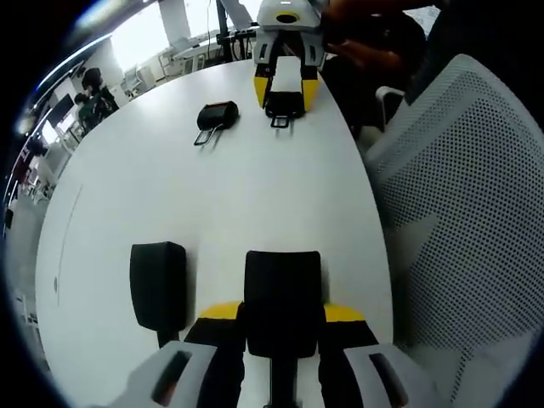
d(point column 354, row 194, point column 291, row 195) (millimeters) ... 63
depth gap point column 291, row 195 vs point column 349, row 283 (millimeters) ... 35
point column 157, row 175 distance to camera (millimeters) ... 188
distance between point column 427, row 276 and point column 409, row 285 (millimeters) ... 23
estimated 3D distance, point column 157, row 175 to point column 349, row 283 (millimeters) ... 244
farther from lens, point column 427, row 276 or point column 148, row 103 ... point column 148, row 103
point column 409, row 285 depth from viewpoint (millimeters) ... 126
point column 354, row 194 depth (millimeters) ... 164
